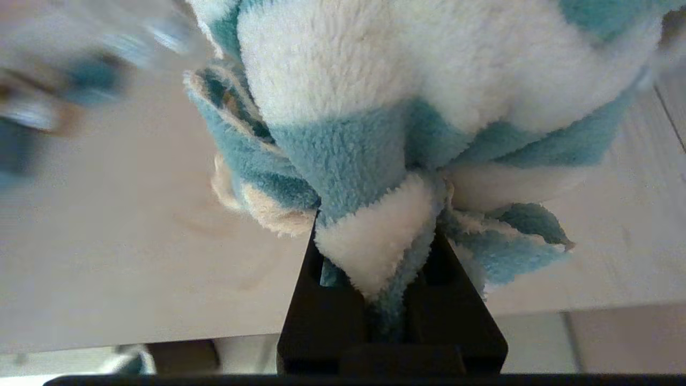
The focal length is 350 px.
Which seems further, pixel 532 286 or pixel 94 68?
pixel 94 68

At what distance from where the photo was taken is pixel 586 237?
34.5 cm

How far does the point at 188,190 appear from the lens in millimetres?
512

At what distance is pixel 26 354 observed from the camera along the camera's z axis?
1.780 ft

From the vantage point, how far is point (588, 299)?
0.332m

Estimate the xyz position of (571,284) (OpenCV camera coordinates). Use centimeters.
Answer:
(22.6, 9.0, 34.1)

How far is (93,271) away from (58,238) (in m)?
0.121

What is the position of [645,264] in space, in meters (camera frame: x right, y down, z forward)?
(0.290, 0.067, 0.329)

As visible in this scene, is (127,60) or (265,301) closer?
(265,301)

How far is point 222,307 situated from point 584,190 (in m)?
0.438

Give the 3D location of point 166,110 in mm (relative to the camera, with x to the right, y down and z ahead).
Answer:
(-301, -143, 581)

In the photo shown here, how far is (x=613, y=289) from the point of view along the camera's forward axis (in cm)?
33.0

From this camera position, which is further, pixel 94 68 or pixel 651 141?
pixel 94 68

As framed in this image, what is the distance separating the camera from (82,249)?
0.562 meters

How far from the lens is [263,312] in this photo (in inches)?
16.45

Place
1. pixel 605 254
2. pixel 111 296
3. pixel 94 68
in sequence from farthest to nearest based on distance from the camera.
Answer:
1. pixel 94 68
2. pixel 111 296
3. pixel 605 254

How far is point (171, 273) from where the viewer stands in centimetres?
48.1

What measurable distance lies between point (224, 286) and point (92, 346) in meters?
0.241

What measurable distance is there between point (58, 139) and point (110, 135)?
5.91 inches

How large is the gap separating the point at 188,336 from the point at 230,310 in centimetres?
7.0

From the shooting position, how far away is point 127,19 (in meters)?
0.568

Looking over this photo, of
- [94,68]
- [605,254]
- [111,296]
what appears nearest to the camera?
[605,254]

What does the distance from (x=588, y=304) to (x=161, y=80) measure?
0.698 meters
